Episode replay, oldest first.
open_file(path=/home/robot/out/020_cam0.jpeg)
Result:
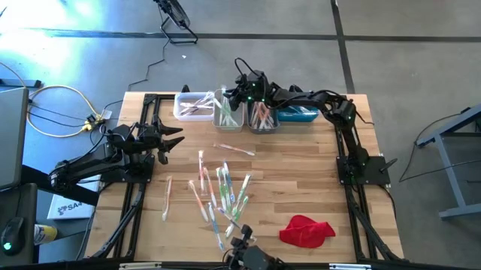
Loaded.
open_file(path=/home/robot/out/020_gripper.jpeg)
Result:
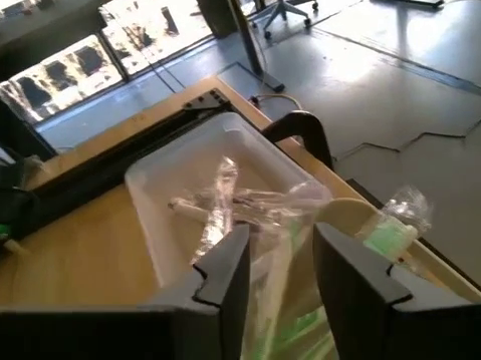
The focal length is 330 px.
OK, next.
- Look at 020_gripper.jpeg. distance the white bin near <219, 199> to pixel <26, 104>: 3.64 metres
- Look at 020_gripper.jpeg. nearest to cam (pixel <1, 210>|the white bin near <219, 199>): the white bin near <219, 199>
